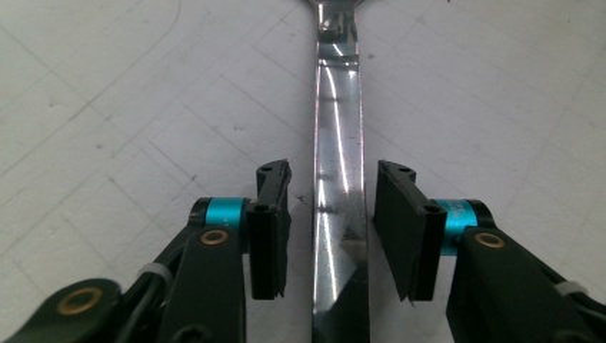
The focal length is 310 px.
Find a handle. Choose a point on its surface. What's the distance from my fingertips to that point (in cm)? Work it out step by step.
Where the fingertips would meet: pixel (329, 192), depth ≈ 11.4 cm
Handle: pixel (340, 177), depth ≈ 9.1 cm
Ahead = object depth - fingertip depth = 9.1 - 11.4 = -2.3 cm
Right of the fingertips ≈ 0.1 cm
Down from the fingertips ≈ -0.6 cm
Distance = √(ahead² + right² + down²) = √((-2.3)² + 0.1² + (-0.6)²) = 2.4 cm
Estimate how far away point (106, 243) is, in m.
0.106
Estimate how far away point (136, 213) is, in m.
0.109
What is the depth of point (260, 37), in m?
0.135
